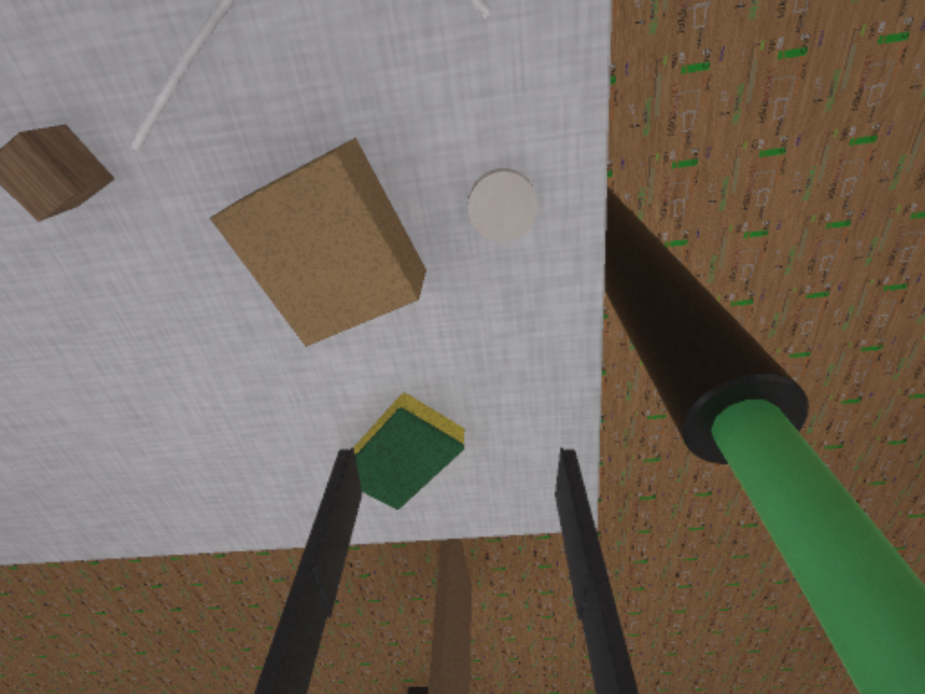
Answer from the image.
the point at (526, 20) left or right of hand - Right
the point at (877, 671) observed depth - 20 centimetres
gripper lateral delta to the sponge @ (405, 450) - 5 centimetres left
